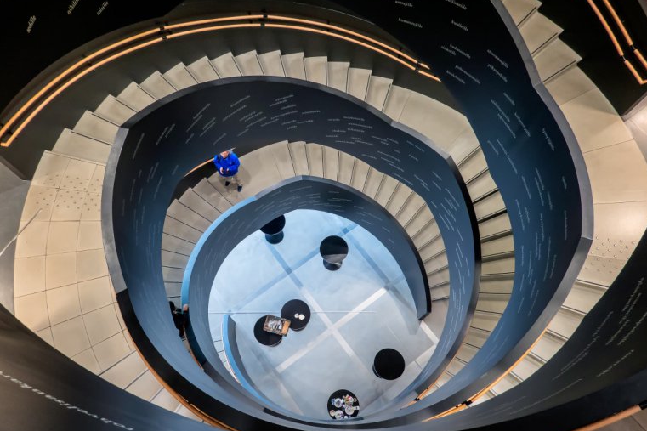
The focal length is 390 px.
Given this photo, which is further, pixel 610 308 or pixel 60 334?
pixel 60 334

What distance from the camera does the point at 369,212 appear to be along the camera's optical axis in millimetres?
10744

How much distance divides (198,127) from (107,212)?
121 inches

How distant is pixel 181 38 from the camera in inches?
279

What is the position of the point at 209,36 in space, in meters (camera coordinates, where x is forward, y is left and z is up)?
(7.55, 2.23, 3.47)

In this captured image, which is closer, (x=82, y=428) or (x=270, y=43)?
(x=82, y=428)

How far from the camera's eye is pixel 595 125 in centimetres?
507

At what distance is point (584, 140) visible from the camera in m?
5.05

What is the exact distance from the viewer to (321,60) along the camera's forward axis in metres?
8.40

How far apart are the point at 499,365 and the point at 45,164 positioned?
6376mm

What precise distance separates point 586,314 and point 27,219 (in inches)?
267

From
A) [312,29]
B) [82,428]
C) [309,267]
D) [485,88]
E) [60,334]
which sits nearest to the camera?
[82,428]

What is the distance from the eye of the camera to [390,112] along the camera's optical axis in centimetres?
816

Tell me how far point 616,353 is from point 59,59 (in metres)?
6.86

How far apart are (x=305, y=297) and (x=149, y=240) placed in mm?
6227

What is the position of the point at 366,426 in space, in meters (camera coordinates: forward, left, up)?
(5.03, -0.56, -2.77)

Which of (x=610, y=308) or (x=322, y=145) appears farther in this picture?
(x=322, y=145)

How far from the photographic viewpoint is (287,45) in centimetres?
826

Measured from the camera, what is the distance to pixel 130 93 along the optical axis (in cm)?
662

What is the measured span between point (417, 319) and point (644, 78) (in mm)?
8005

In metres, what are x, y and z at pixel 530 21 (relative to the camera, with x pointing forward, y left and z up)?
(5.61, -2.83, 2.66)

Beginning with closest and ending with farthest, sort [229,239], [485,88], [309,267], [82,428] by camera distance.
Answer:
[82,428], [485,88], [229,239], [309,267]

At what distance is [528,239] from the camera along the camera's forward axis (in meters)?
5.71
